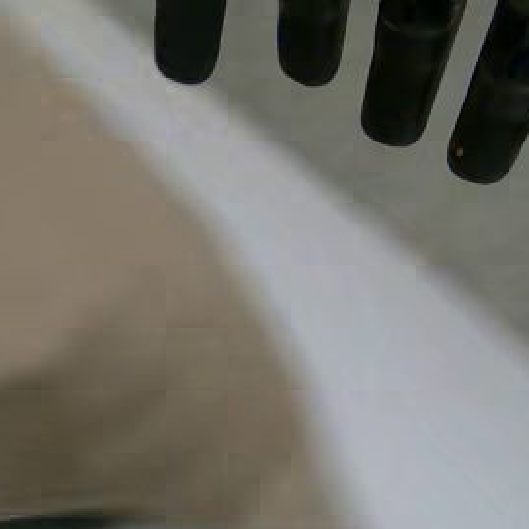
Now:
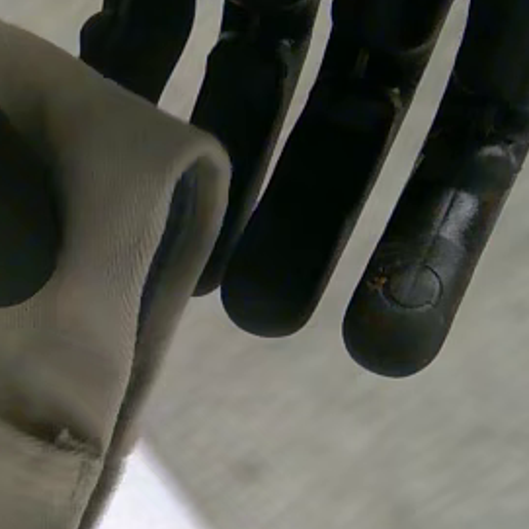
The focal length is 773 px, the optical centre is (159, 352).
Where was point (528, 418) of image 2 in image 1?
out of view
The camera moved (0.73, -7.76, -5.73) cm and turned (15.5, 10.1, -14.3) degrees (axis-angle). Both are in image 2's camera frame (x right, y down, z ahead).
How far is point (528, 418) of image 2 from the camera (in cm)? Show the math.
In image 1: out of view, so can't triangulate
Depth ~ 64.4 cm
